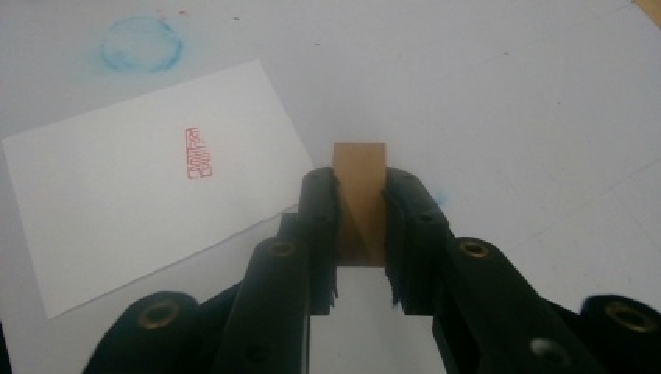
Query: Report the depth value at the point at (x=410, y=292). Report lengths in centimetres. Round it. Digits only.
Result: 8
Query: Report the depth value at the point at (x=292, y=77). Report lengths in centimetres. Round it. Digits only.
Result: 22
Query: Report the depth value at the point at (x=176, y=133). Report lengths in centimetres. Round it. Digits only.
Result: 20
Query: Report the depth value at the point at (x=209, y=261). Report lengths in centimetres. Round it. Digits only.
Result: 18
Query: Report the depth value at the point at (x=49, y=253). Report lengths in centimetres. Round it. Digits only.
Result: 17
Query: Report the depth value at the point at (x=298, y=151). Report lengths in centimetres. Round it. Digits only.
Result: 20
